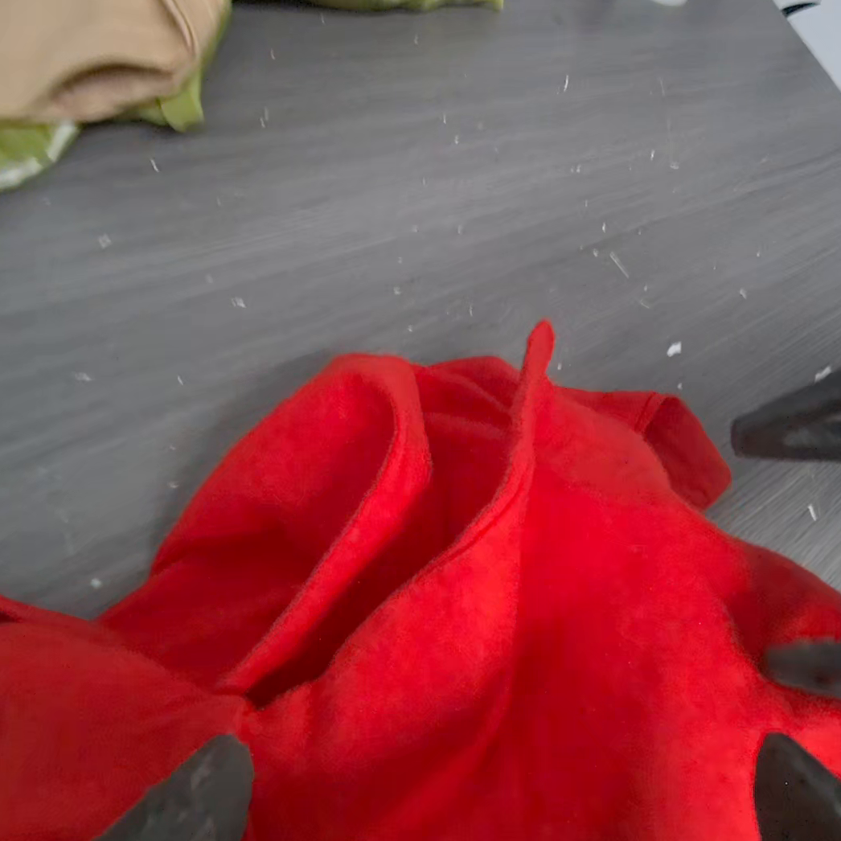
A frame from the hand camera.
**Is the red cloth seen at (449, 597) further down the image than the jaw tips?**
no

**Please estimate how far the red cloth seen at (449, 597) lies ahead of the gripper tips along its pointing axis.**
3.2 centimeters

